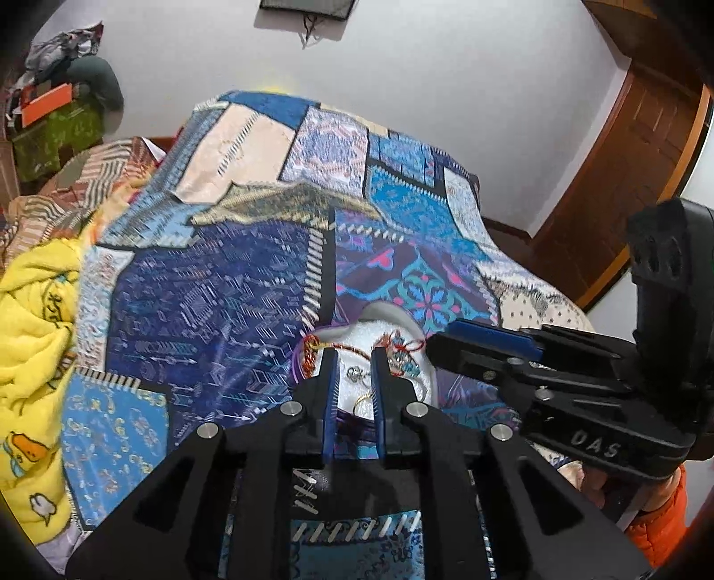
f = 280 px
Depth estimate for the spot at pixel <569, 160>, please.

Roughly 146.3 cm.

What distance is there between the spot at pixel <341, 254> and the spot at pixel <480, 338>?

15.5 cm

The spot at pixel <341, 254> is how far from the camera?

The camera is 25.9 cm from the spot at pixel <341, 254>.

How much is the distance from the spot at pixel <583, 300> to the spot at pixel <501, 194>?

It comes to 103.3 cm.

